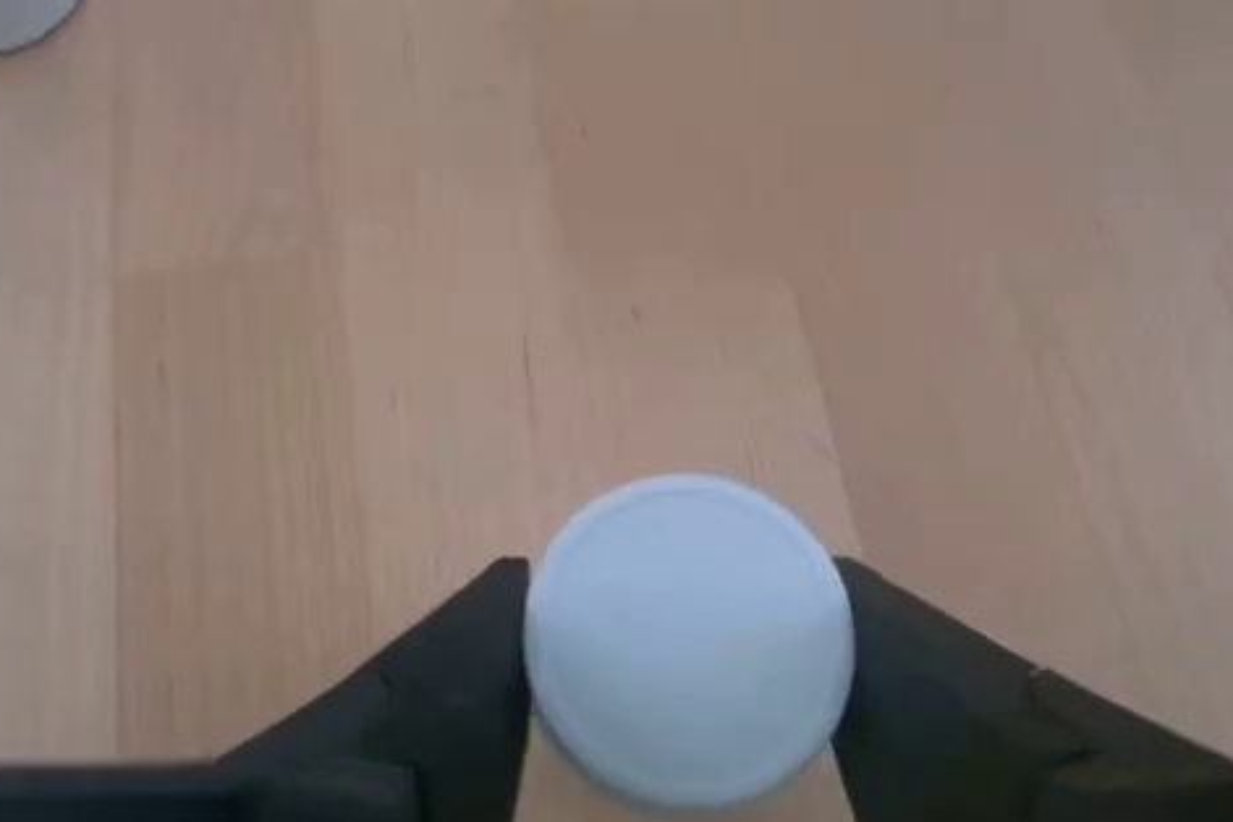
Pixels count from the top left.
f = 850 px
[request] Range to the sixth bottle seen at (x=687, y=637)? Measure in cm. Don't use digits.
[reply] Nine centimetres.
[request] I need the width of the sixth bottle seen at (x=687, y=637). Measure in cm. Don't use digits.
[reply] Three centimetres.
